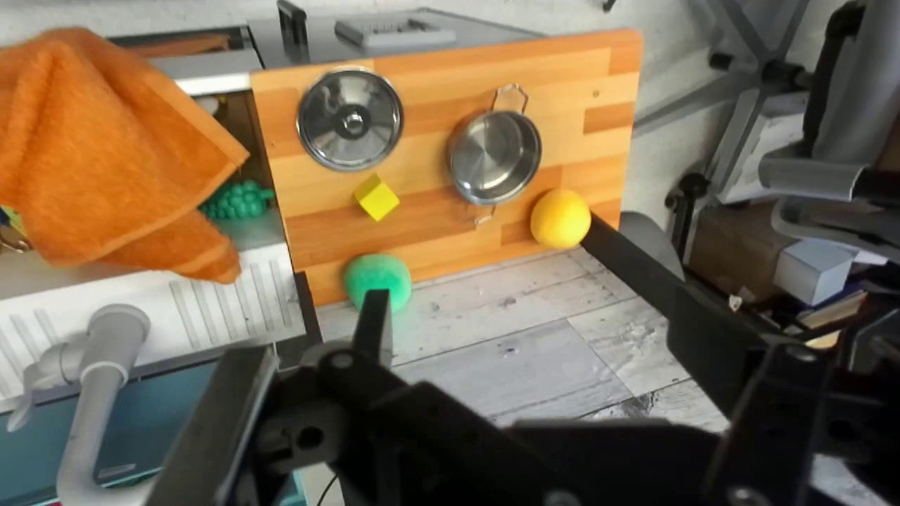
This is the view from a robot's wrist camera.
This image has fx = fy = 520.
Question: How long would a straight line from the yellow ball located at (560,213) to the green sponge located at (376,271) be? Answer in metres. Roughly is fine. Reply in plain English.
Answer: It comes to 0.22 m.

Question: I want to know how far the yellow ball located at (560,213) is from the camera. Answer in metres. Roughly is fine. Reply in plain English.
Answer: Depth: 0.58 m.

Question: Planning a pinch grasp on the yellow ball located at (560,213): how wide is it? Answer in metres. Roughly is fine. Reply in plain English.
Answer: Roughly 0.07 m.

